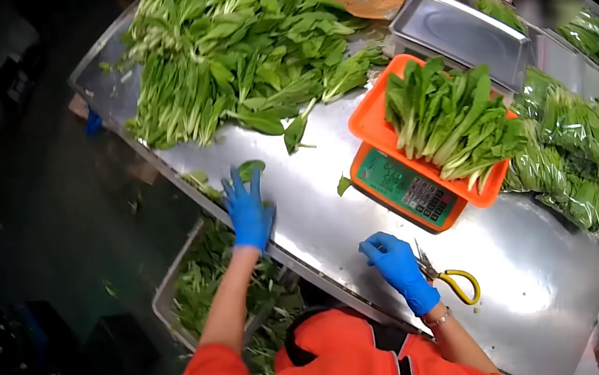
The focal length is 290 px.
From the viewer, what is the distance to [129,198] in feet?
5.58

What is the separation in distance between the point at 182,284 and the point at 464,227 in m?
1.12

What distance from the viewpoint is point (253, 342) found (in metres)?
1.27

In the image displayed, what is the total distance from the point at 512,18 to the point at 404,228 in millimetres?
779

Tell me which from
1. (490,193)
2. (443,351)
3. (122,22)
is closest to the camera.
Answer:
(443,351)

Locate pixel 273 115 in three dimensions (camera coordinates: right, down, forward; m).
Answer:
(-0.061, -0.164, 0.656)

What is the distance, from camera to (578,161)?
17.43 inches

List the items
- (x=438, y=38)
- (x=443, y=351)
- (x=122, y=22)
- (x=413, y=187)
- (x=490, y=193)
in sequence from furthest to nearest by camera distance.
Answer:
(x=122, y=22), (x=438, y=38), (x=413, y=187), (x=490, y=193), (x=443, y=351)

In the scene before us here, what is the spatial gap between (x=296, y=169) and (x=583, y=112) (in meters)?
0.68

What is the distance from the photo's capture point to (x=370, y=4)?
2.420ft

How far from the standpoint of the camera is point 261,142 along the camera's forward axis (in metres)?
0.67

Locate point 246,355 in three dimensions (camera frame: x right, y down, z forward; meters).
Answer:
(-0.298, 0.843, 1.309)

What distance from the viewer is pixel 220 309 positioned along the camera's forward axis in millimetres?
420

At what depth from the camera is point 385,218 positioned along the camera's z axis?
573mm

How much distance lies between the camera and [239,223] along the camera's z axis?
1.785 feet

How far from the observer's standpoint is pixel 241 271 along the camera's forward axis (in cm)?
47.1

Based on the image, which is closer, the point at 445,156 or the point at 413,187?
the point at 445,156

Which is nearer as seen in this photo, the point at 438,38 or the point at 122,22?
the point at 438,38

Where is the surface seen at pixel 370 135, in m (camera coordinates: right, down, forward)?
(0.123, -0.092, 0.504)

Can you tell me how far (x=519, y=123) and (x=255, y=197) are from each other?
502 millimetres

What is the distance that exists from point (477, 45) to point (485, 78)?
0.895 ft

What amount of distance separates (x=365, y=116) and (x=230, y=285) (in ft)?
1.23

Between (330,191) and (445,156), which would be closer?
(445,156)
